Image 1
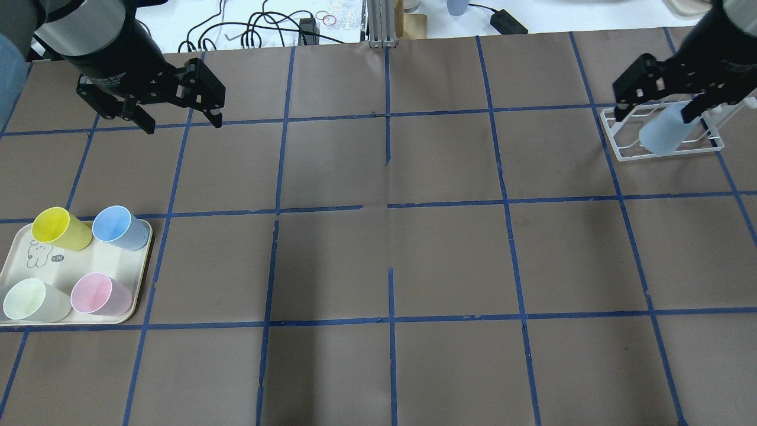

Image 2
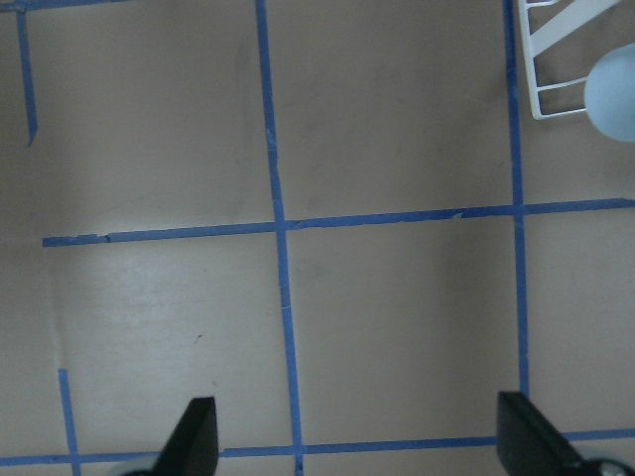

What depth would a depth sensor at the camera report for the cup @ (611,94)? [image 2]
Approx. 369 millimeters
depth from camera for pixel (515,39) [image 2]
Approx. 442 millimeters
